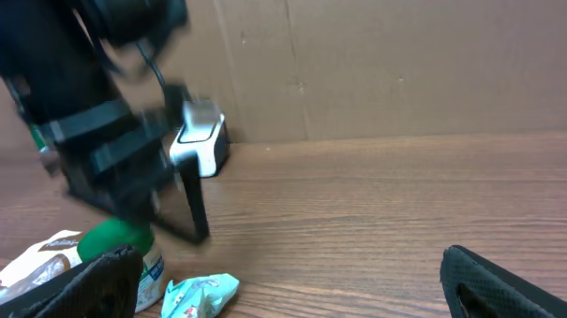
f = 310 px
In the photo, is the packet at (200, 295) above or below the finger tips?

Below

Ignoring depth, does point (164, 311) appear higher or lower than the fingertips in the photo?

Lower

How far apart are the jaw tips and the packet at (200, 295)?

22.4 centimeters

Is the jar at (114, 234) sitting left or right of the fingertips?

Left

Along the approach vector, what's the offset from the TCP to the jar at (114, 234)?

16.9 centimeters

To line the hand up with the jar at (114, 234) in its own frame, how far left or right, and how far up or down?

Left by 18.6 centimeters / down by 13.6 centimeters

